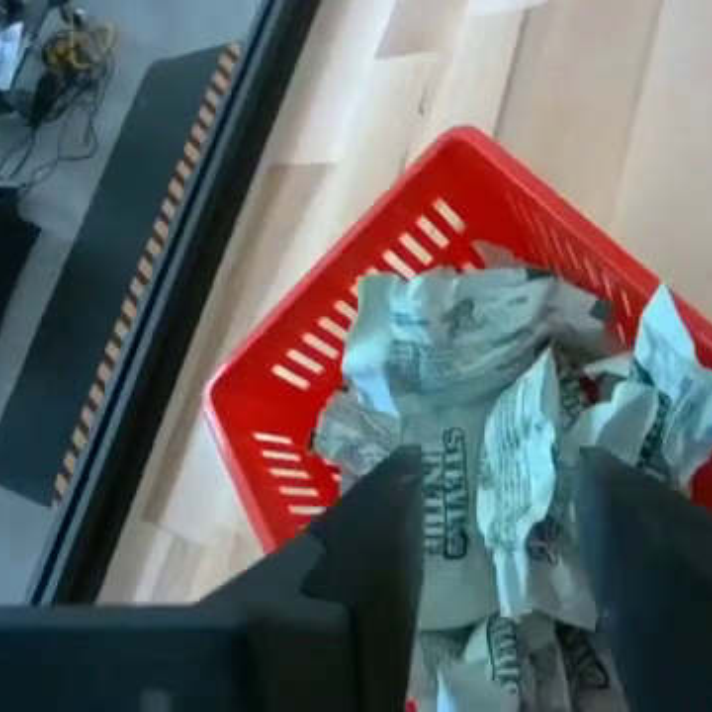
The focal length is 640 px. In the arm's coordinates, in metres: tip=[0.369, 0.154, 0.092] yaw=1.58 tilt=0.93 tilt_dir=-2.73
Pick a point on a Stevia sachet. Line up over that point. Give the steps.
Stevia sachet: pixel (519, 493)
Spot straight below the gripper: (547, 503)
Gap right in the picture ≈ -0.007 m
Gap up in the picture ≈ 0.003 m
Picture right, in the arm's axes = (cos(yaw), sin(yaw)) = (cos(1.58), sin(1.58)) = (-0.009, 1.000)
Picture up, in the arm's axes = (-sin(yaw), cos(yaw)) = (-1.000, -0.009)
Move = gap right · picture right + gap up · picture up = -0.007 · (-0.009, 1.000) + 0.003 · (-1.000, -0.009) = (-0.003, -0.007) m
Goal = tip + move = (0.369, 0.154) + (-0.003, -0.007) = (0.366, 0.147) m
Length of the move = √((-0.003)² + (-0.007)²) = 0.008 m
Lined up before moving (within 0.02 m)? 0.008 < 0.02, so yes
